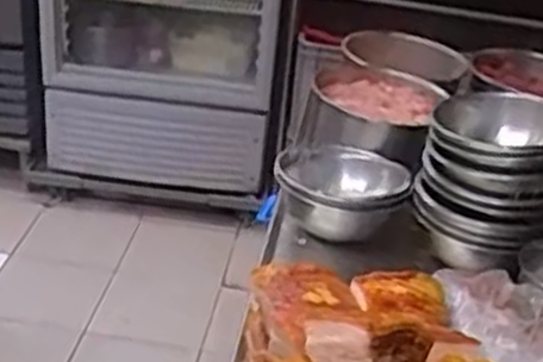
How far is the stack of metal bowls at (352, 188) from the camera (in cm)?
115.6
